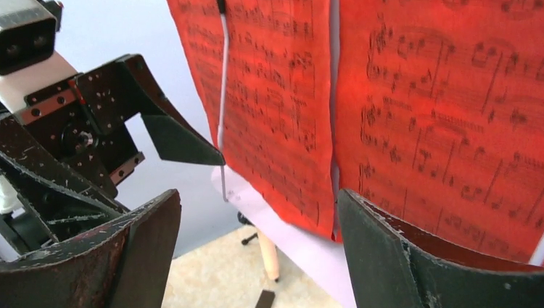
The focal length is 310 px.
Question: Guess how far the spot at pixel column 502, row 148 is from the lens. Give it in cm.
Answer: 11.4

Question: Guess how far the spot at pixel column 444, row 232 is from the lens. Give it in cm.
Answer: 15.4

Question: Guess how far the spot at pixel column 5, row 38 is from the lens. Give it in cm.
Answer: 18.4

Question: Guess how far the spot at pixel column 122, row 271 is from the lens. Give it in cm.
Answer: 8.7

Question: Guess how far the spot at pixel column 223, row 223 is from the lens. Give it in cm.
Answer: 99.6

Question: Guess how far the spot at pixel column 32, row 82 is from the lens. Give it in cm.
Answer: 21.6

